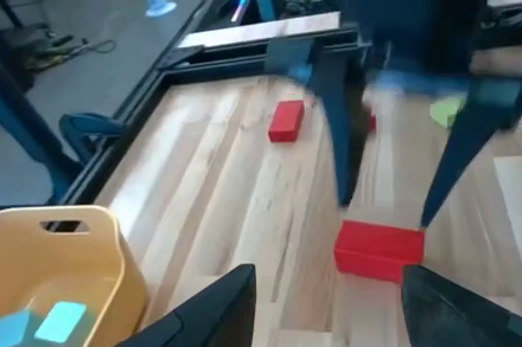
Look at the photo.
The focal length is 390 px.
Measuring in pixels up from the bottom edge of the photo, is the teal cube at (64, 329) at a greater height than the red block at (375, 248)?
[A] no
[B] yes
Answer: [A] no
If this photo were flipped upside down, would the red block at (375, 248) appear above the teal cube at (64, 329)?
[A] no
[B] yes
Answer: [A] no
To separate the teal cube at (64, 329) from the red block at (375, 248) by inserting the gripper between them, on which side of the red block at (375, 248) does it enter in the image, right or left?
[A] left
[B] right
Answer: [A] left
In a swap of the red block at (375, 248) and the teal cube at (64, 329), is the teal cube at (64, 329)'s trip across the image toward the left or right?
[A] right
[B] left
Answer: [A] right
